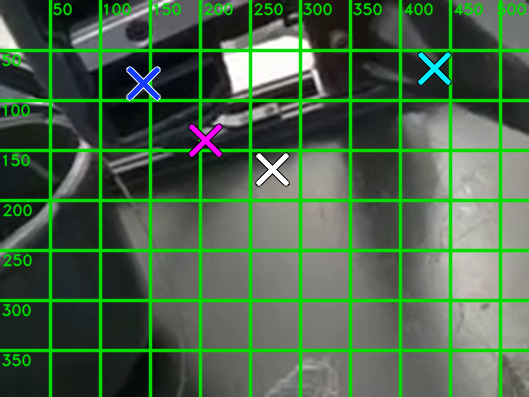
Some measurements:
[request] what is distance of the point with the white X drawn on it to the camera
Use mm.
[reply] 595 millimeters
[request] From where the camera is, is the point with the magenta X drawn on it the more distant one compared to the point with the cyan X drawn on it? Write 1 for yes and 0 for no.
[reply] 1
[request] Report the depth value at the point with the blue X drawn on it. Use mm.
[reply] 198 millimeters
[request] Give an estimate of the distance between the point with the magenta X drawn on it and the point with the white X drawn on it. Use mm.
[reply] 64 millimeters
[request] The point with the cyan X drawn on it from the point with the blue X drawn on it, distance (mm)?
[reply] 71 millimeters
